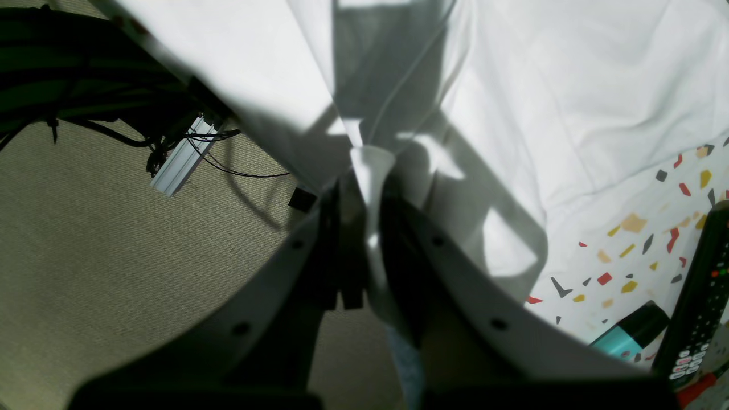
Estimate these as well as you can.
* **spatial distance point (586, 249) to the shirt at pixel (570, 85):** 5 inches
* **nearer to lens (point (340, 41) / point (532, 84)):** point (340, 41)
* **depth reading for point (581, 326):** 9 inches
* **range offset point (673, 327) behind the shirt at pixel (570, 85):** 3 inches
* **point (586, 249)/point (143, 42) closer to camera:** point (143, 42)
